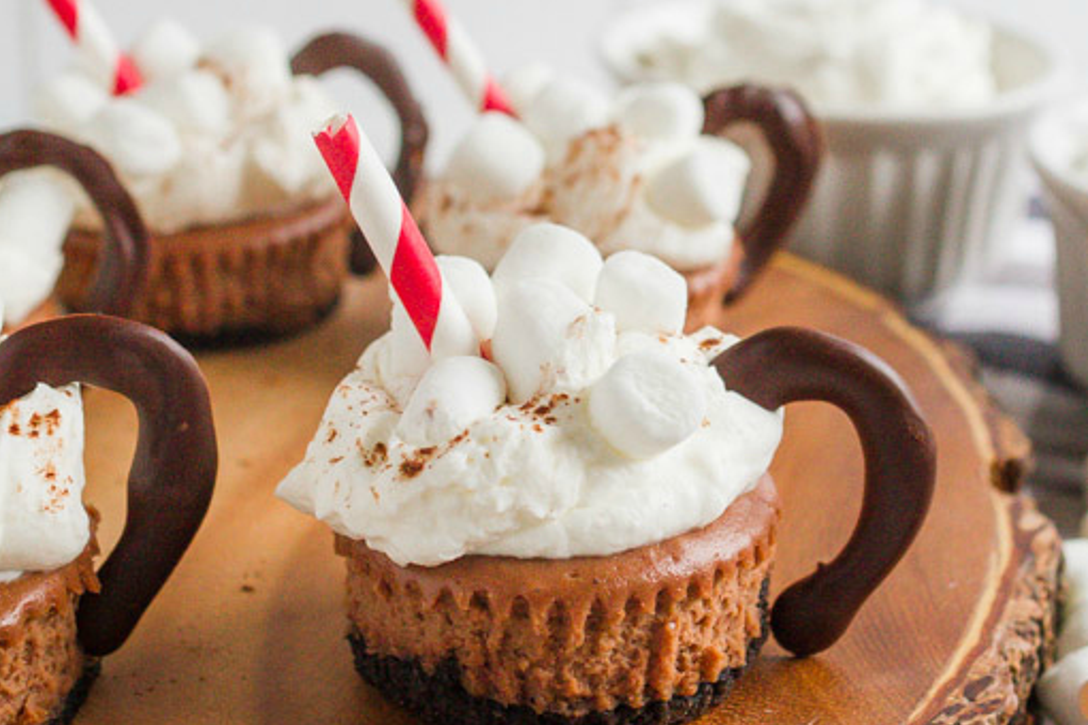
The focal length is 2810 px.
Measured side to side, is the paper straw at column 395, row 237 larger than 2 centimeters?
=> No.
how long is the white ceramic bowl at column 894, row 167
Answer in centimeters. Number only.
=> 9.2
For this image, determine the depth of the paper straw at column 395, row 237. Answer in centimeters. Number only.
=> 39.3
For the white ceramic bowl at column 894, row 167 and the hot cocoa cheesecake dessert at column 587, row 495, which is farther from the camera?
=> white ceramic bowl
